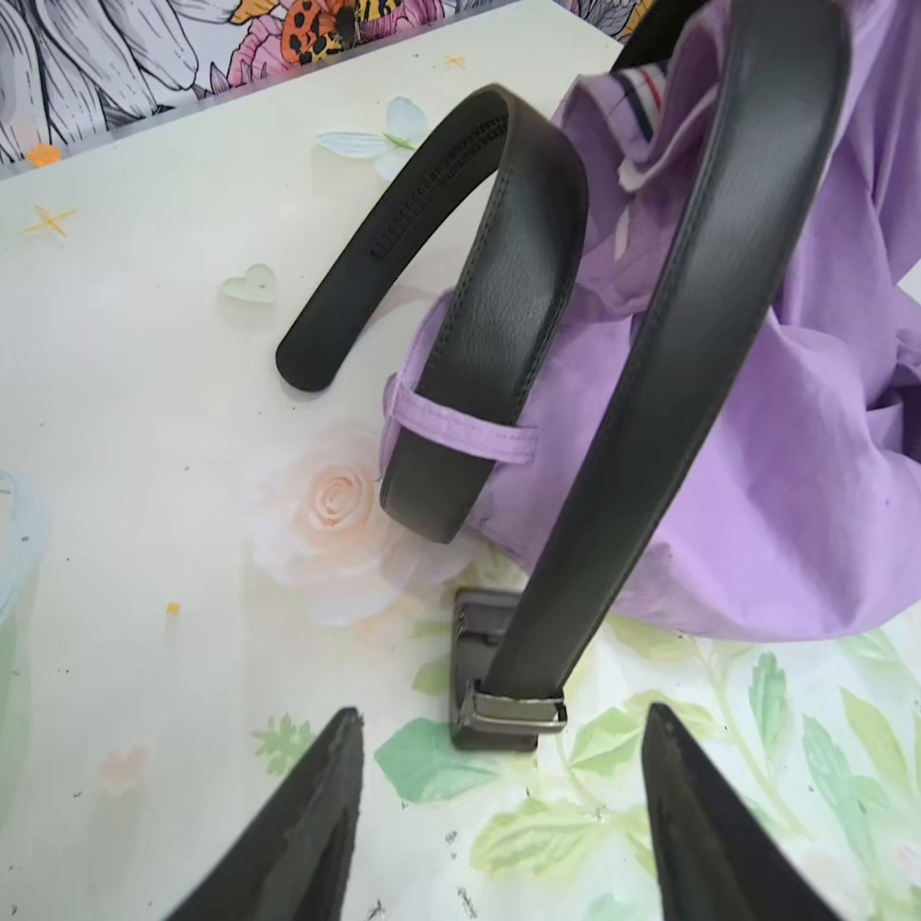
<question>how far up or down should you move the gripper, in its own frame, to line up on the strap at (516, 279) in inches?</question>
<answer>2.4 inches up.</answer>
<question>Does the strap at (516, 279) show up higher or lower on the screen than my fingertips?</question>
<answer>Higher.</answer>
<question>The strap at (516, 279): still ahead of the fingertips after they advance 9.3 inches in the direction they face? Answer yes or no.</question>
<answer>no</answer>
